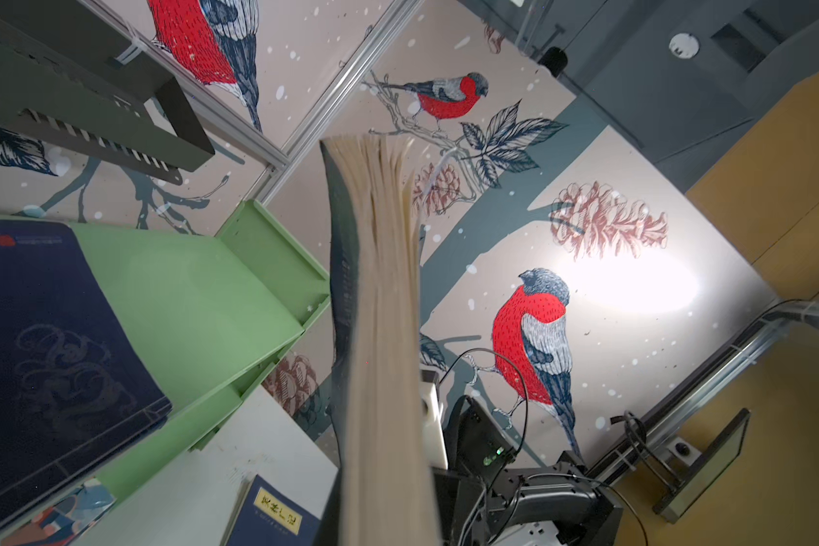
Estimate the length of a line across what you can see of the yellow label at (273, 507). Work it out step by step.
Physical span ≈ 9.2 cm
Edges: (256, 495), (299, 526)
Span in pixels = √((299 − 256)² + (526 − 495)²) = 53 px
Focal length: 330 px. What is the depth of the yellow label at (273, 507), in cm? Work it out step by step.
Distance from the camera = focal length × physical span ÷ span in pixels = 330 × 9.2 ÷ 53 = 57.3 cm
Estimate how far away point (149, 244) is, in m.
0.364
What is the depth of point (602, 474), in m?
0.741
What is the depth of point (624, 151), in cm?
68.2
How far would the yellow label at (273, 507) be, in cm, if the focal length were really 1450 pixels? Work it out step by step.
Distance from the camera = focal length × physical span ÷ span in pixels = 1450 × 9.2 ÷ 53 = 251.7 cm
